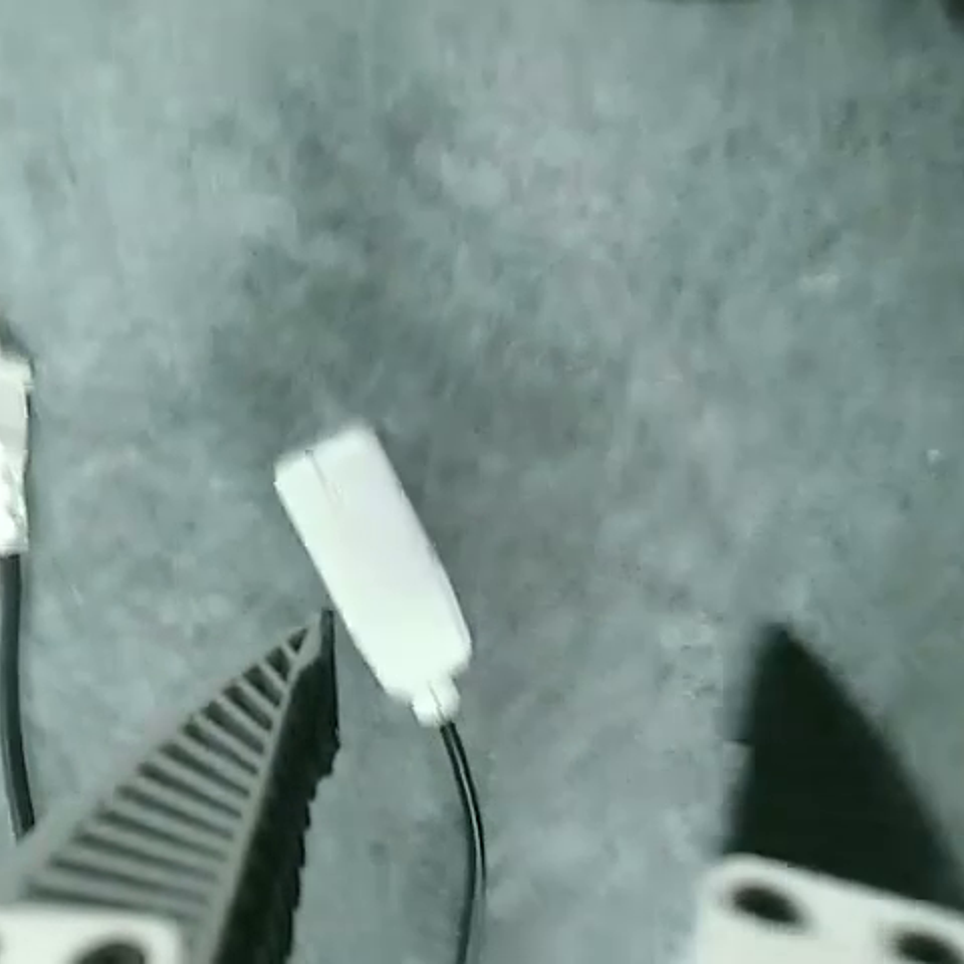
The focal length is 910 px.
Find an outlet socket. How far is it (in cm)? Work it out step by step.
Position in the image: (376, 573)
Edges: (316, 443), (455, 713)
Size in pixels = √((455 − 316)² + (713 − 443)²) = 304 px
Real size ≈ 6.0 cm
Distance = focal length × real size / size in pixels = 910 × 6.0 / 304 = 18.0 cm
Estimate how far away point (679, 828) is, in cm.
18.5
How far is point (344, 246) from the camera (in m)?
0.17
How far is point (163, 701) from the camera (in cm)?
17.9
